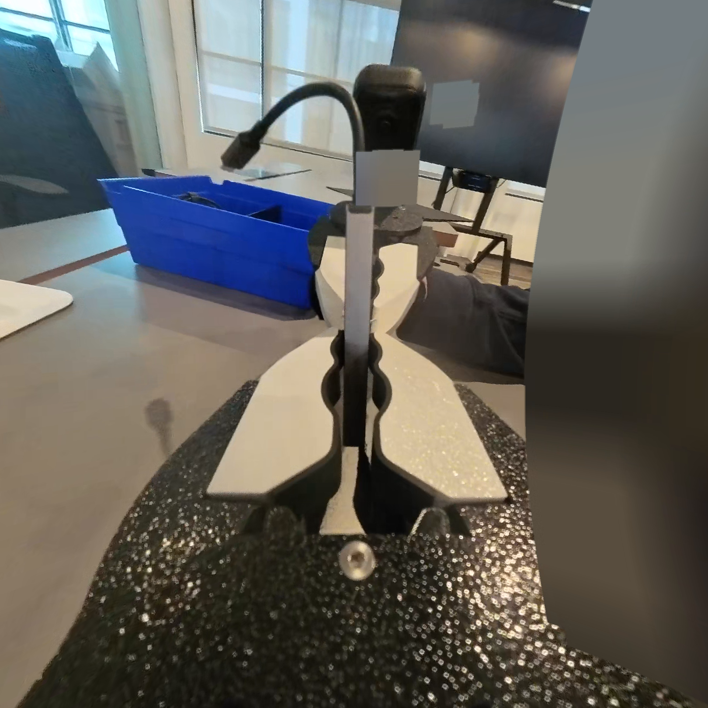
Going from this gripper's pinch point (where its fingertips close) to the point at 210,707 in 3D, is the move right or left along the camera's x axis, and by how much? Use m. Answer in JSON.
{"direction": "left", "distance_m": 0.018}

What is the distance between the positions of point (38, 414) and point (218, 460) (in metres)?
0.23

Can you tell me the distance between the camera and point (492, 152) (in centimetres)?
231.5

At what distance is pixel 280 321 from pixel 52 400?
0.686ft

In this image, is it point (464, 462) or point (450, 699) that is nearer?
point (450, 699)

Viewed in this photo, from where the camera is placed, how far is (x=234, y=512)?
0.198 ft

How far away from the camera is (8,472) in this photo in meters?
0.17

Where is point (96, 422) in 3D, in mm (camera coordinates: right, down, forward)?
(-179, 48, 207)

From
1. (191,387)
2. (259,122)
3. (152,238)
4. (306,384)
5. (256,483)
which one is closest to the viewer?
(256,483)

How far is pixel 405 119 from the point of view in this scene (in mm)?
189

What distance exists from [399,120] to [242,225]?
8.75 inches

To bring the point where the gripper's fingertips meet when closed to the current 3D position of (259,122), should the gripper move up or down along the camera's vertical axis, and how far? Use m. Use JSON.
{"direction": "up", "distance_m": 0.103}

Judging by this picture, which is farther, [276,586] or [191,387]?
[191,387]

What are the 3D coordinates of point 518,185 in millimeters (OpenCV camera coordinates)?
(1962, -2010, 3539)

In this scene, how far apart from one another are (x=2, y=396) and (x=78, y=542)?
142mm

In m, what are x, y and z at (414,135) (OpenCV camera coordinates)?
(0.040, -0.146, 0.198)

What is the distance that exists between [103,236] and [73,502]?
1.629 feet

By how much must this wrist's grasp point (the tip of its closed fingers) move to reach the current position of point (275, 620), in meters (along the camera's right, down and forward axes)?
(-0.012, 0.048, -0.101)

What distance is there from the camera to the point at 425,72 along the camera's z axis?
2.11m

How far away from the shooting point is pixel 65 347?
26.1 cm

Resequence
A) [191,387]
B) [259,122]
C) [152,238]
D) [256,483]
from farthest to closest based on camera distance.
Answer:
[152,238] > [191,387] > [259,122] > [256,483]

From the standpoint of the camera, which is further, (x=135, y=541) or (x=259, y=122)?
(x=259, y=122)

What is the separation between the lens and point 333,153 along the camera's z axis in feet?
11.75

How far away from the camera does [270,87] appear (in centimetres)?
330.5

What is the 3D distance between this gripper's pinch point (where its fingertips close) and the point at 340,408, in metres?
0.12

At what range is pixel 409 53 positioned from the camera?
2060mm

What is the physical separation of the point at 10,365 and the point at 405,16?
2896 mm
